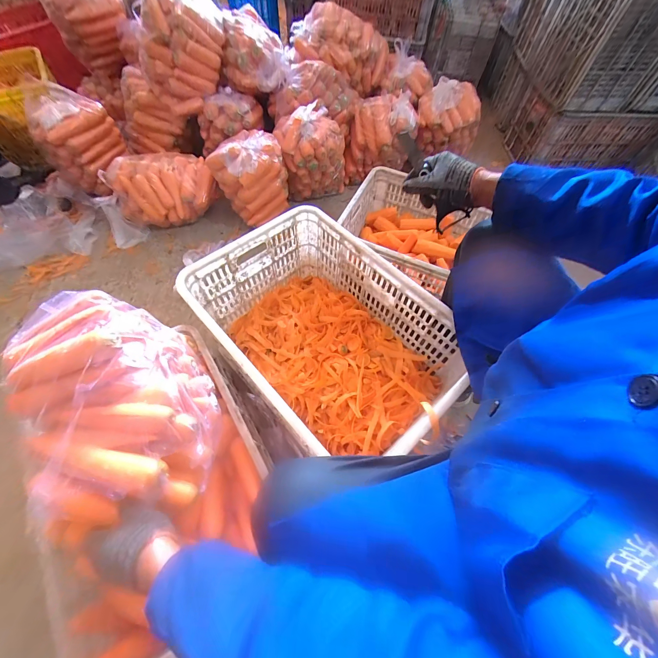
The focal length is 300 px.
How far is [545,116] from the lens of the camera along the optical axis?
121.6cm

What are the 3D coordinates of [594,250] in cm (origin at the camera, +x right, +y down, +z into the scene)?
(35.3, -10.5, 39.9)

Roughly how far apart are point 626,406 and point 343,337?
68.5 cm

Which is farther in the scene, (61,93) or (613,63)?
(61,93)

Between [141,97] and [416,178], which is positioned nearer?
[416,178]

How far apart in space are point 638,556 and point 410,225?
3.237ft

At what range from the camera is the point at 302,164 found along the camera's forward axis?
3.730 feet

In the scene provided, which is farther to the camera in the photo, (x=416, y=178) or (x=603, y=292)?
(x=416, y=178)

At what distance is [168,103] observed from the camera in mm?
1233

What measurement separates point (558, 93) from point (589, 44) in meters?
0.160

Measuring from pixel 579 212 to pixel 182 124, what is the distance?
5.528ft

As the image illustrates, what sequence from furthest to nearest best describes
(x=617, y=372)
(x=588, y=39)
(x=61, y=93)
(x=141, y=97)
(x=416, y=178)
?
(x=141, y=97) > (x=61, y=93) > (x=588, y=39) > (x=416, y=178) > (x=617, y=372)

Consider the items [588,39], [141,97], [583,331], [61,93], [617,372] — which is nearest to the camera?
[617,372]

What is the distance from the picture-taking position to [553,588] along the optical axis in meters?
0.169

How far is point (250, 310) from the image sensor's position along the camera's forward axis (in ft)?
3.180

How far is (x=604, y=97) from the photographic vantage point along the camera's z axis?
3.683 feet

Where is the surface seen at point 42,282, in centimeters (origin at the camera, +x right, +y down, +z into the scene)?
(-109.2, -17.8, 114.5)

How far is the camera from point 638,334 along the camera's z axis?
214 millimetres

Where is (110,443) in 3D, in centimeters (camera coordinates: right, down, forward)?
(-33.2, 17.5, 45.7)

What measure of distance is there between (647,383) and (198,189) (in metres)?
1.336

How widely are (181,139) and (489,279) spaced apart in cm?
151.6

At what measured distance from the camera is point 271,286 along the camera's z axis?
3.098 feet

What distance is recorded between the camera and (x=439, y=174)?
1.651ft
